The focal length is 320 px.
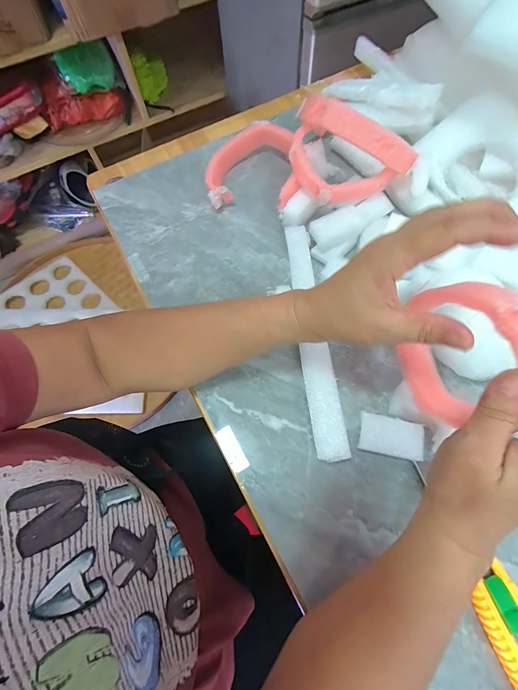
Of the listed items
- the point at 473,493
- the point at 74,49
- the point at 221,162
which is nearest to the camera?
the point at 473,493

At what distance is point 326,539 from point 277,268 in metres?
0.27

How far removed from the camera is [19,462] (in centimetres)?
21.0

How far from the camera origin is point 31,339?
0.26m

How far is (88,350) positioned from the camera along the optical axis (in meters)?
0.28

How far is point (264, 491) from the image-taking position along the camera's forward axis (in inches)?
10.98

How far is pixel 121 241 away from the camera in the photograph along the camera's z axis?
1.306ft

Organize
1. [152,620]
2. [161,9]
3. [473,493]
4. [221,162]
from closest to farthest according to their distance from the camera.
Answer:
[473,493] → [152,620] → [221,162] → [161,9]

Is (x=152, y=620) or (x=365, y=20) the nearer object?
(x=152, y=620)

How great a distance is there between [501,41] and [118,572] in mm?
565

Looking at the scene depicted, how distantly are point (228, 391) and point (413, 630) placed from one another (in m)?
0.21

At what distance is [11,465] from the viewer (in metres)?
0.21

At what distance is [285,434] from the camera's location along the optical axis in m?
0.30

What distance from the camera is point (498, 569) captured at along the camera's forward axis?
9.37 inches

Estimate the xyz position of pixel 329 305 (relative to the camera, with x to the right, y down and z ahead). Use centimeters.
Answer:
(4.8, -2.7, 21.6)

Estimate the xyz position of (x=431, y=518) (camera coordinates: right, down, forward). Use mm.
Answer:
(104, 105, 193)

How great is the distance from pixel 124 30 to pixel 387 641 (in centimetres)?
128.8

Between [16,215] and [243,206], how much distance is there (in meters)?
1.29

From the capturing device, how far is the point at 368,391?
310 millimetres

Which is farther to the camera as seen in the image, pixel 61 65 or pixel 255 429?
pixel 61 65

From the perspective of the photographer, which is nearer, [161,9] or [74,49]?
[161,9]

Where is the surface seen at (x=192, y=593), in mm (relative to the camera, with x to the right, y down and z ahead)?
(-59, 220, 282)

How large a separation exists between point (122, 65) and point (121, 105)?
15.8cm
